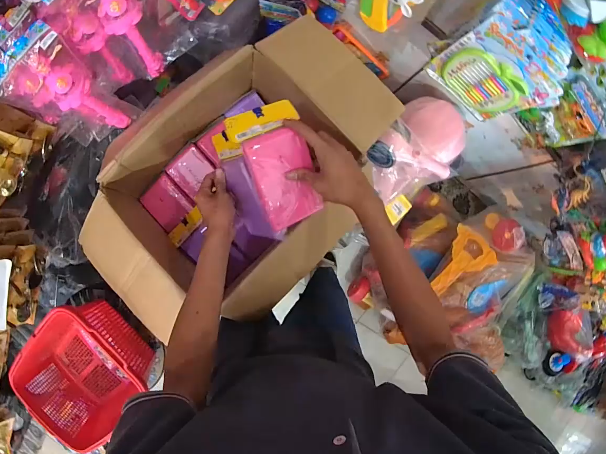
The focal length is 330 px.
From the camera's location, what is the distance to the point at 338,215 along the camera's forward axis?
0.713m

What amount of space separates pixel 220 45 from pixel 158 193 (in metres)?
0.476

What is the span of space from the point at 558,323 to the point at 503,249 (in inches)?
34.48

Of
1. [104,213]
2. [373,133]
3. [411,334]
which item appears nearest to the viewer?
[411,334]

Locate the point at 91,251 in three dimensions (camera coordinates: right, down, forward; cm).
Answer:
(-46.0, 6.2, 59.8)

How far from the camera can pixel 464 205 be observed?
5.371 feet

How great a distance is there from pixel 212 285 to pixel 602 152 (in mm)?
1066

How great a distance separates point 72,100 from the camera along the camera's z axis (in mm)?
429

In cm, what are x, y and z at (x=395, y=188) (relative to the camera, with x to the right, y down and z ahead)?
(27.1, -11.0, 92.0)

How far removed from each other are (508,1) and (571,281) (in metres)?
1.266

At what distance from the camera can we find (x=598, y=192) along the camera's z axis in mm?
668

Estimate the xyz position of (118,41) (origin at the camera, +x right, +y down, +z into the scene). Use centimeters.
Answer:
(-42.5, -40.8, 55.6)

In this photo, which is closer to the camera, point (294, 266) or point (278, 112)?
point (278, 112)

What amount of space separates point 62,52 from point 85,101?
133 millimetres

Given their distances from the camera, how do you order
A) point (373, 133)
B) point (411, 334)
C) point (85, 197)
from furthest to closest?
point (85, 197)
point (373, 133)
point (411, 334)

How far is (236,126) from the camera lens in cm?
49.6

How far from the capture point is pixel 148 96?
4.126 ft

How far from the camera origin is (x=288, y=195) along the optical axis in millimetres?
538

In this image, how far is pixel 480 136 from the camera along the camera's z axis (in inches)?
46.46

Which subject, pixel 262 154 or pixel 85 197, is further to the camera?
pixel 85 197

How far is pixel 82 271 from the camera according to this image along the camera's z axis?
3.174 ft

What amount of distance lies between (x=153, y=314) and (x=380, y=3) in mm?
815

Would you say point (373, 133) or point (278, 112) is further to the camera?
point (373, 133)
